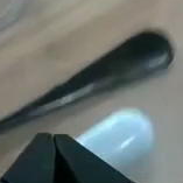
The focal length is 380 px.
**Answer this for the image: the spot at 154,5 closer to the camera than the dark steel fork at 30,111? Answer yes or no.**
No.

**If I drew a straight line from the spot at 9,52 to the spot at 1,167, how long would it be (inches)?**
1.7 in.

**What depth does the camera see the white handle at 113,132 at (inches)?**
5.5 in.

